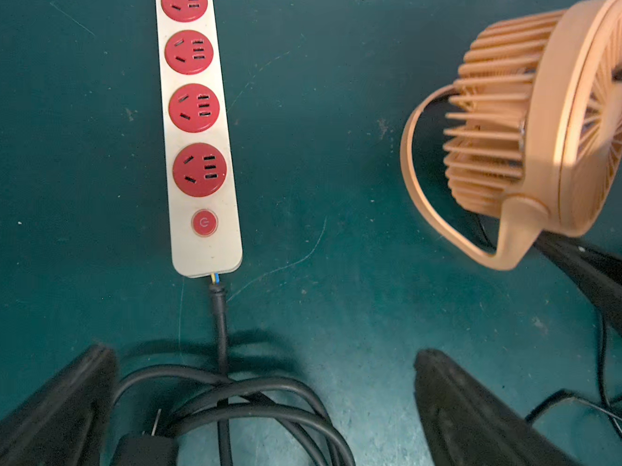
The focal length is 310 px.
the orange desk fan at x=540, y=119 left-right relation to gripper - Right
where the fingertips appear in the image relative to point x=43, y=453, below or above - Above
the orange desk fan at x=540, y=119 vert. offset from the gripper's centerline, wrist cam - Up: 4.5 centimetres
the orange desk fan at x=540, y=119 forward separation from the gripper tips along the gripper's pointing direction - 9.3 centimetres
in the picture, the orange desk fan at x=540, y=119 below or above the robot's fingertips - Above
